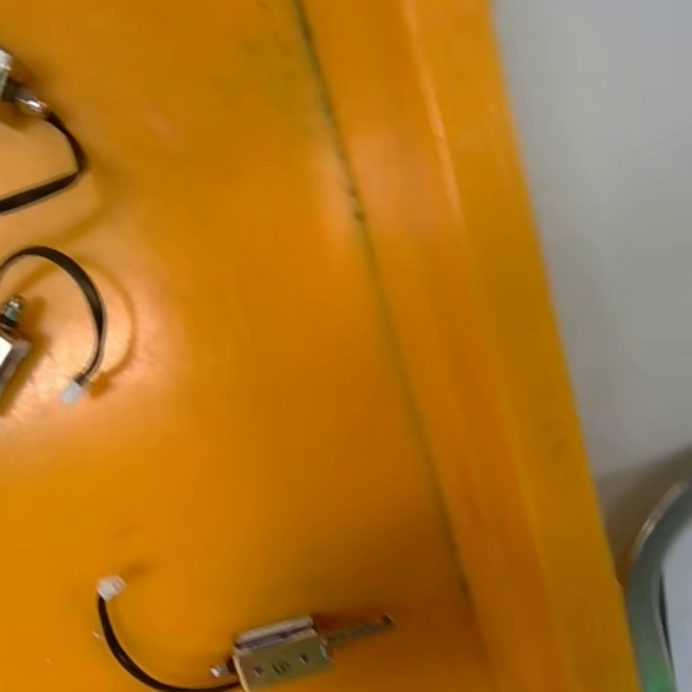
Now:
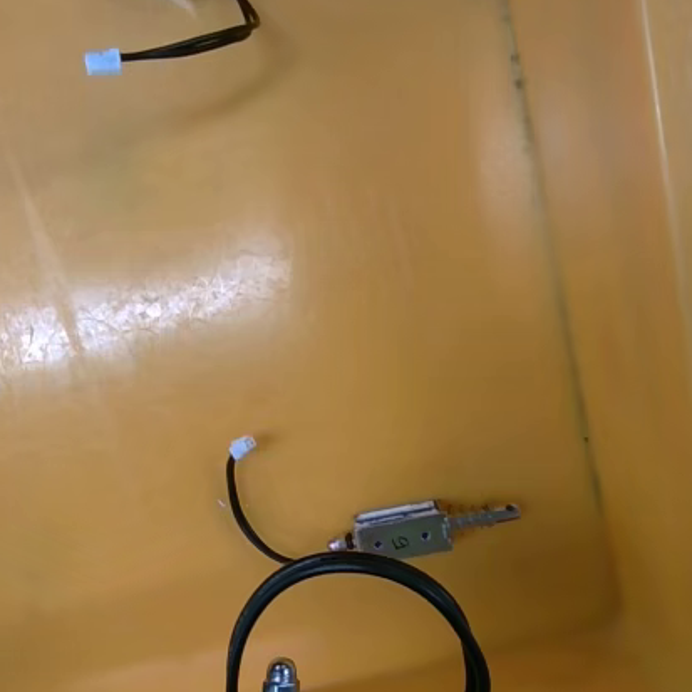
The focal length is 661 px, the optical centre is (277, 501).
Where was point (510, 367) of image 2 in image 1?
[374, 484]
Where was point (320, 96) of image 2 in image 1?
[163, 228]
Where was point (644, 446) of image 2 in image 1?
[501, 574]
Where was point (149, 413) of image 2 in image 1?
[10, 550]
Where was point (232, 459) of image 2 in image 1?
[101, 599]
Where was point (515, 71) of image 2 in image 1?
[354, 205]
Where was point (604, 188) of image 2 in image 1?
[443, 338]
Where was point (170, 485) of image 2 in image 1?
[38, 621]
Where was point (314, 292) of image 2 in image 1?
[173, 421]
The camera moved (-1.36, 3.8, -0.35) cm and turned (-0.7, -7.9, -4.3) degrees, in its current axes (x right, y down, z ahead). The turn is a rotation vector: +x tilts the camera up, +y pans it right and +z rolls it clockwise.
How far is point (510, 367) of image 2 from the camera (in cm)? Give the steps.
Same point in image 1: (374, 484)
Lens distortion: small
Corrected for the turn = (374, 484) rotated by (0.7, 7.9, 4.3) degrees = (471, 486)
Shift in y = 486 - 367 = 119 px
Pixels from centre = 486 - 501 = -15 px
Depth = (focal length * move down - pixels from centre * move ahead) / shift = (661 * 3.8 - (-15) * (-0.35)) / 119 = (2511.8 - 5.25) / 119 = 2506.55 / 119 = 21.1 cm
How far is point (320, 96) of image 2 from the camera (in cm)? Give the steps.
Same point in image 1: (163, 228)
Lens distortion: small
Corrected for the turn = (163, 228) rotated by (0.7, 7.9, 4.3) degrees = (276, 217)
Shift in y = 217 - 96 = 121 px
Pixels from centre = 217 - 501 = -284 px
Depth = (focal length * move down - pixels from centre * move ahead) / shift = (661 * 3.8 - (-284) * (-0.35)) / 121 = (2511.8 - 99.4) / 121 = 2412.4 / 121 = 19.9 cm
